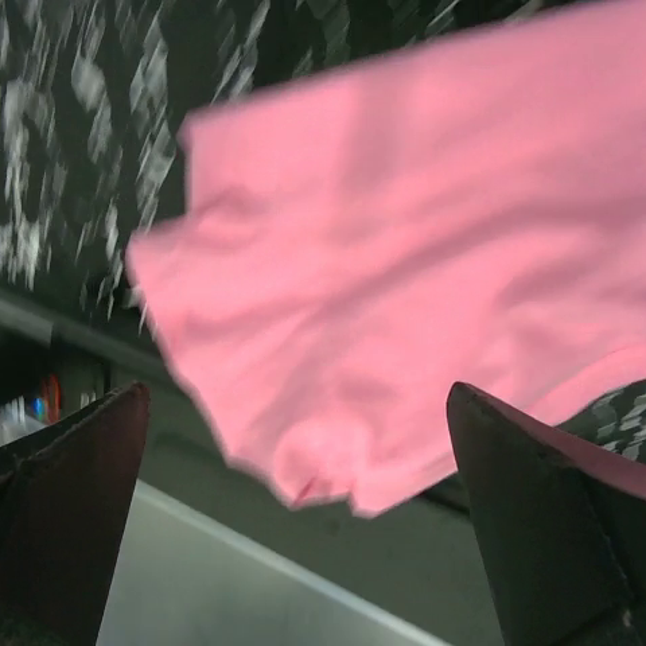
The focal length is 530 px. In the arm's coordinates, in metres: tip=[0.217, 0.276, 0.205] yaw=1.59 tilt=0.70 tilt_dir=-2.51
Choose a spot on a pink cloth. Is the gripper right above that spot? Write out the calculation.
Pink cloth: at (490, 207)
Where the gripper would land: (440, 269)
Offset right in the picture ≈ 0.025 m
Offset up in the picture ≈ 0.037 m
Picture right, in the arm's axes = (cos(yaw), sin(yaw)) = (cos(1.59), sin(1.59)) = (-0.019, 1.000)
Picture up, in the arm's axes = (-sin(yaw), cos(yaw)) = (-1.000, -0.019)
Move = offset right × picture right + offset up × picture up = 0.025 × (-0.019, 1.000) + 0.037 × (-1.000, -0.019) = (-0.037, 0.024) m
Target = tip + move = (0.217, 0.276) + (-0.037, 0.024) = (0.180, 0.300) m
Length of the move = √((-0.037)² + 0.024²) = 0.044 m
Lined up (within 0.02 m)? 0.044 ≥ 0.02, so no
